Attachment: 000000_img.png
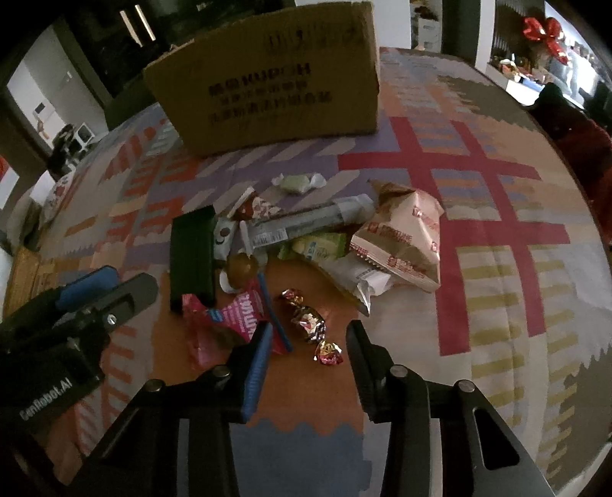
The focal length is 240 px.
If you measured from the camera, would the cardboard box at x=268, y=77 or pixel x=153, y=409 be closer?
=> pixel x=153, y=409
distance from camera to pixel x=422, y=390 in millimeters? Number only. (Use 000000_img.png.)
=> 62
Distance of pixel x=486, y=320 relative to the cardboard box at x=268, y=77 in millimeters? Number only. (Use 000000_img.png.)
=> 274
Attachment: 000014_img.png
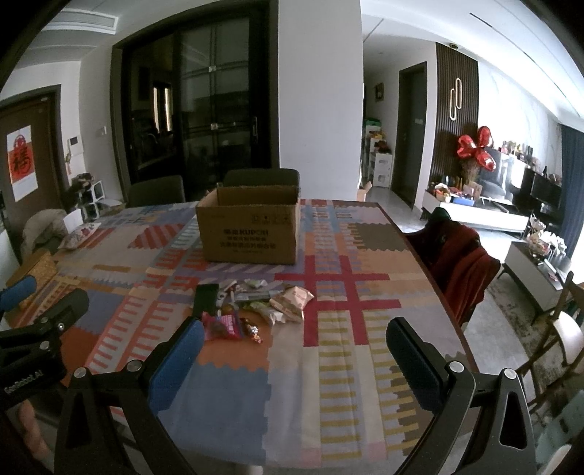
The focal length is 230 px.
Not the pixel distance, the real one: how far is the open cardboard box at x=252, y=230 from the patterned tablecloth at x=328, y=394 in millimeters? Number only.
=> 358
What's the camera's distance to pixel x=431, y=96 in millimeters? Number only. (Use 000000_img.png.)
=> 256
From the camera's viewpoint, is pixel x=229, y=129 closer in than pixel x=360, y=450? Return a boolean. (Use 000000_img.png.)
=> false
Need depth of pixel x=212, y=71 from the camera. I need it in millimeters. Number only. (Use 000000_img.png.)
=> 152
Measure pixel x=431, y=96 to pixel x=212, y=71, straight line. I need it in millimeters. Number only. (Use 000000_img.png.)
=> 304
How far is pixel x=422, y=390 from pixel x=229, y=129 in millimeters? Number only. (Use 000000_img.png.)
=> 280
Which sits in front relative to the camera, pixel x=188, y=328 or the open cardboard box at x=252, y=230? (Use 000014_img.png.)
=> pixel x=188, y=328
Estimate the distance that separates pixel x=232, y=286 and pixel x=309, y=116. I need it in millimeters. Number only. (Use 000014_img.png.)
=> 1396
